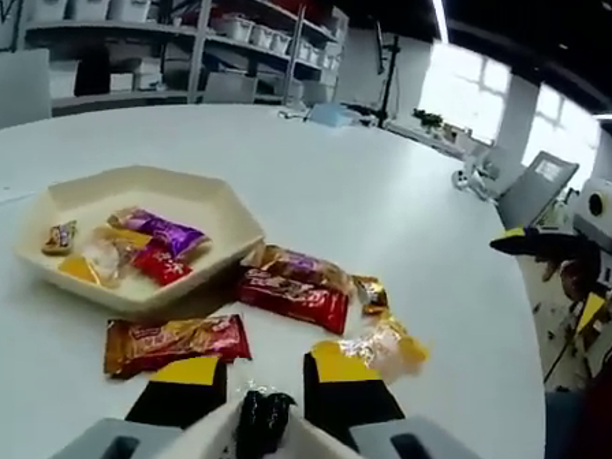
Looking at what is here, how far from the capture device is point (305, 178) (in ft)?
1.533

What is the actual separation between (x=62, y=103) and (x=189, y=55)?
1.564 metres

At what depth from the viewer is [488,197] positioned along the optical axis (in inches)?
28.27

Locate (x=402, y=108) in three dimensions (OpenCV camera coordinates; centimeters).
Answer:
(187.4, -222.9, 488.7)

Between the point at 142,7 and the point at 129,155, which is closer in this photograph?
the point at 129,155

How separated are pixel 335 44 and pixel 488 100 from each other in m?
2.929

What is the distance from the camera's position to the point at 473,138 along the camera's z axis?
445.5 cm

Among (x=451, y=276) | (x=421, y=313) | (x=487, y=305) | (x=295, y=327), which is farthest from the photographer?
(x=451, y=276)

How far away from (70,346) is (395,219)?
402mm

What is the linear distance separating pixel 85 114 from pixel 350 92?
199.84 inches

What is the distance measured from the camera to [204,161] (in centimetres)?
43.3

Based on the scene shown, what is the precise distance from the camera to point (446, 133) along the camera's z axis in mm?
3027

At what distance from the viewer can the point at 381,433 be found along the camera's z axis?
0.184ft

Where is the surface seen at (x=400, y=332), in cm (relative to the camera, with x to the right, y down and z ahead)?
(6.9, 7.1, 18.7)

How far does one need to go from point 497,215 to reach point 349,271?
1.939 feet

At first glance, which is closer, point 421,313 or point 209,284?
point 209,284

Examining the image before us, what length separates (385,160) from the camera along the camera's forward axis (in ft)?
2.574

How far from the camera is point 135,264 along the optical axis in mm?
177

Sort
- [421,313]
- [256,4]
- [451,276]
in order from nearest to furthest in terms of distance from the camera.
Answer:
[421,313] < [451,276] < [256,4]

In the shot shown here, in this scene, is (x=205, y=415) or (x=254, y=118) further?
(x=254, y=118)

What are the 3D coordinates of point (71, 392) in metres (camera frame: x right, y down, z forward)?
(-0.119, 0.089, 0.096)

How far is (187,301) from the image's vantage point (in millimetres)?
176

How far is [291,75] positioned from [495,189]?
3.837m
